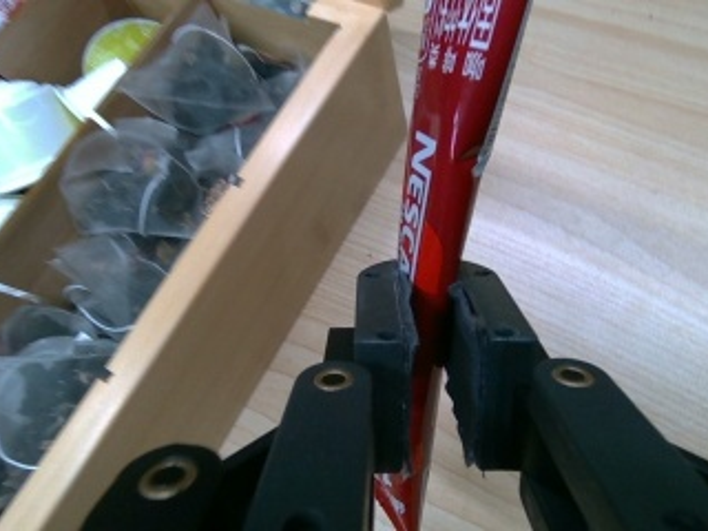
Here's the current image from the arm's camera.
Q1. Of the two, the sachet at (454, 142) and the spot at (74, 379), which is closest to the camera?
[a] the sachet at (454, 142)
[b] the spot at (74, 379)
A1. a

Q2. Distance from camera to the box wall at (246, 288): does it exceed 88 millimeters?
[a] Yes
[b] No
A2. a

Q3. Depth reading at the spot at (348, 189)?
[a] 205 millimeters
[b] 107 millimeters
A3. a

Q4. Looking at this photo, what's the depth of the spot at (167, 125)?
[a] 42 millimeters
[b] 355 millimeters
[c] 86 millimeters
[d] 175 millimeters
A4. d

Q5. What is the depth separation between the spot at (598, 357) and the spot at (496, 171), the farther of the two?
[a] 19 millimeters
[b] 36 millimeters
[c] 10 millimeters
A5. b

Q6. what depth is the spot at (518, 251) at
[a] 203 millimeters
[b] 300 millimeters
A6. a

